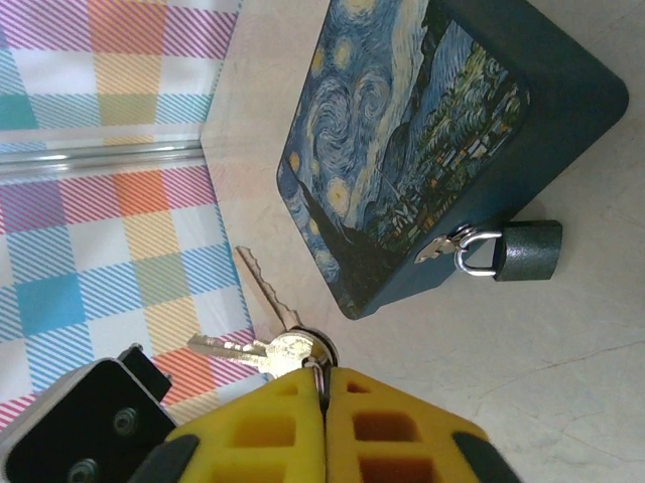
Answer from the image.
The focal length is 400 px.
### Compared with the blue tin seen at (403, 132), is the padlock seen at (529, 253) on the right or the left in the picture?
right

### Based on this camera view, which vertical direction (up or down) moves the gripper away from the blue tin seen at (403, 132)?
down

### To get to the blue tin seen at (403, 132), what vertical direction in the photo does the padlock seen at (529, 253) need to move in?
up

